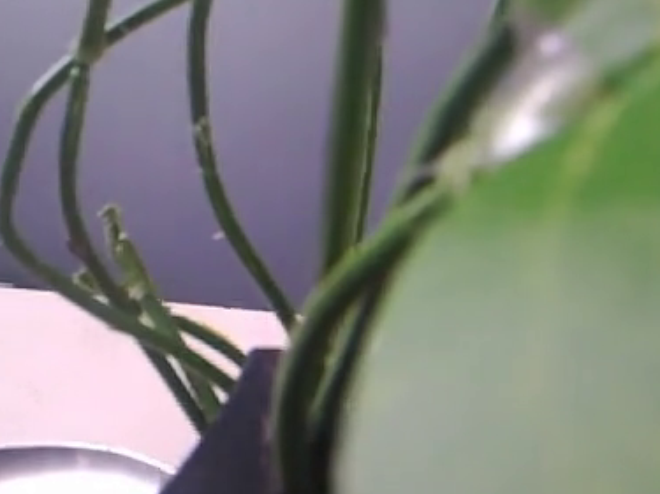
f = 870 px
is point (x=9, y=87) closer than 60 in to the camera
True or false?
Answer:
True
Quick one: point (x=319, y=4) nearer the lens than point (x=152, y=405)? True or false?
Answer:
False
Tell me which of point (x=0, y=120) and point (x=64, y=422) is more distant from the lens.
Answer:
Point (x=0, y=120)
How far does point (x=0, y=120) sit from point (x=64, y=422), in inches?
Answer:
23.9 in
